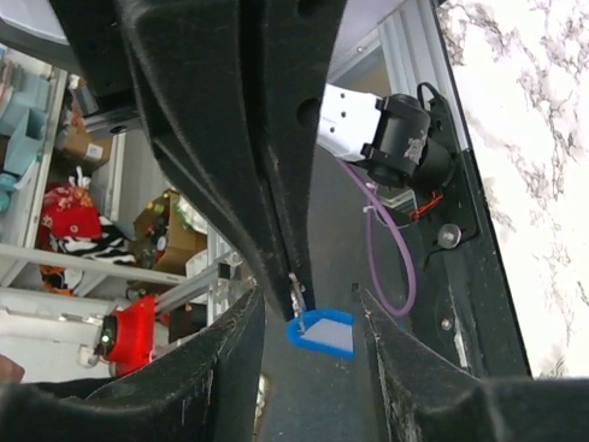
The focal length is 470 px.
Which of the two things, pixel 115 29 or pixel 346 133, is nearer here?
pixel 115 29

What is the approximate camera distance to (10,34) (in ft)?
1.174

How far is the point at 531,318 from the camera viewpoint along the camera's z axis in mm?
448

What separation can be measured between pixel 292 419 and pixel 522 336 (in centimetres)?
36.4

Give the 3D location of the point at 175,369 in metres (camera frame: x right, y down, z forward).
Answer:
(-0.021, 0.026, 0.085)

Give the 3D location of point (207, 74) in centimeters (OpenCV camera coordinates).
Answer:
(-1.9, -3.2, 10.6)

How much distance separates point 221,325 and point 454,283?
463 mm

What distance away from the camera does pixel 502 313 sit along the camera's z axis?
0.473 metres

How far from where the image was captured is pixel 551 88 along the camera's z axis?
49.1cm

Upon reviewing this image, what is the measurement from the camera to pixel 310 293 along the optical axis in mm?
166

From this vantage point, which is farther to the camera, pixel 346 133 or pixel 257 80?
pixel 346 133

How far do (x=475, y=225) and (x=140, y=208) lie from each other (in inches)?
83.36

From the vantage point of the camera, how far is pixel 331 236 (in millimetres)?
701

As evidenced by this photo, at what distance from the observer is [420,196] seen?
0.582m

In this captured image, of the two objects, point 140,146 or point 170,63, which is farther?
point 140,146

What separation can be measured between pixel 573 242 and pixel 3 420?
0.494 meters

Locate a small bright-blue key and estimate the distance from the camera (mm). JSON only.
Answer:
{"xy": [324, 335], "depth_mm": 169}

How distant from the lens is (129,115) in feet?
0.548
